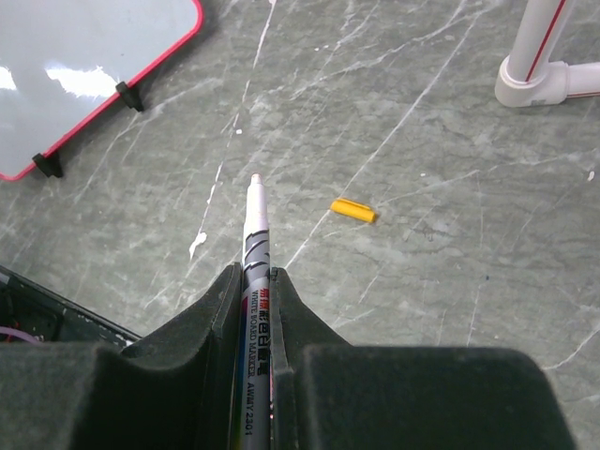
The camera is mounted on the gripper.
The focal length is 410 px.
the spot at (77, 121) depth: 0.49 metres
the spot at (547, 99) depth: 0.34 metres
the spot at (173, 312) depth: 0.44 metres
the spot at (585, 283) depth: 0.34 metres
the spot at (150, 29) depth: 0.46 metres
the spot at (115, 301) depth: 0.47 metres
